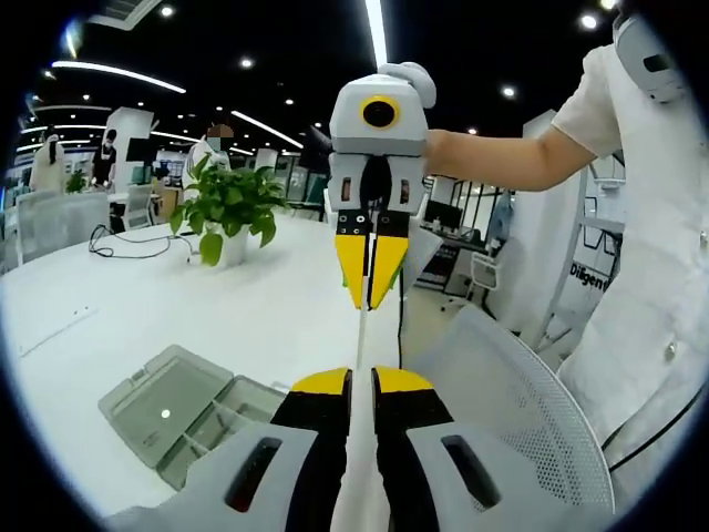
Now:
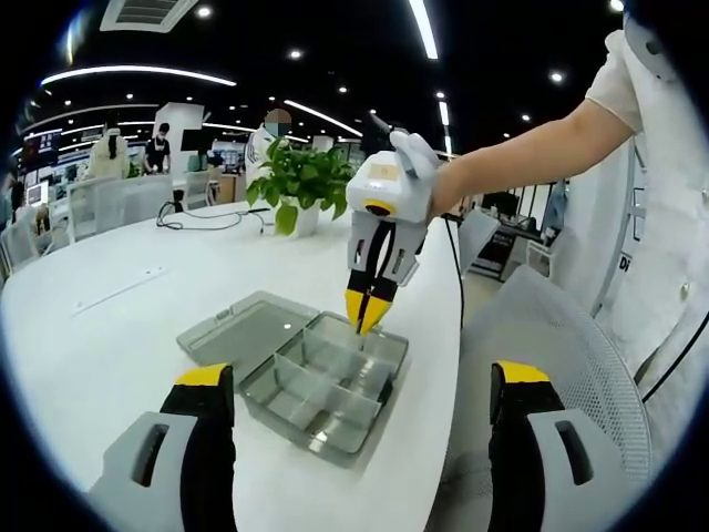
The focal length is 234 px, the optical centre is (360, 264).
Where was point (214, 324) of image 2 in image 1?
[130, 386]
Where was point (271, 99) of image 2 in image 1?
[219, 109]
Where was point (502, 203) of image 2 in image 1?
[445, 216]
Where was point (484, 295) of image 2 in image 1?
[429, 308]
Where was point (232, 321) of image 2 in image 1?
[147, 383]
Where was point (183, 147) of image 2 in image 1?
[128, 158]
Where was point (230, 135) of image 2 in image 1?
[177, 145]
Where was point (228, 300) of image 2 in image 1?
[147, 352]
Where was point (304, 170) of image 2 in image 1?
[229, 193]
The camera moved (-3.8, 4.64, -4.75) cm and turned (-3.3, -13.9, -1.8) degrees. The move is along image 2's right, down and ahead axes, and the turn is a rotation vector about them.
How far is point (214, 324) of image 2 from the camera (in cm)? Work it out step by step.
Same point in image 1: (130, 386)
Lens distortion: too large to triangulate
Depth by eye ≈ 25.1 cm
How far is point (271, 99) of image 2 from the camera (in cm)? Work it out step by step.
Same point in image 1: (219, 109)
Lens distortion: too large to triangulate
Depth by eye ≈ 388.7 cm
